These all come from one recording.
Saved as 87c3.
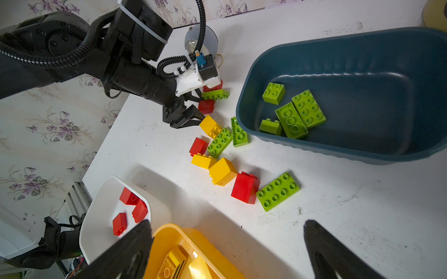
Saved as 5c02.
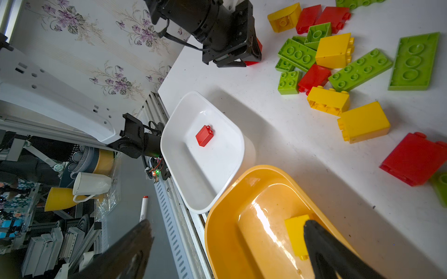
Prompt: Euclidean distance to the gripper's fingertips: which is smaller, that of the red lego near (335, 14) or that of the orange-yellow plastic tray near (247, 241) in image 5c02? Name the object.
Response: The orange-yellow plastic tray.

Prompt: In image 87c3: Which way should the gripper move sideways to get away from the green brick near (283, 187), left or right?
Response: Left.

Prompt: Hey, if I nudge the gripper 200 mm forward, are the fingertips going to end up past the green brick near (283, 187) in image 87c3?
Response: Yep.

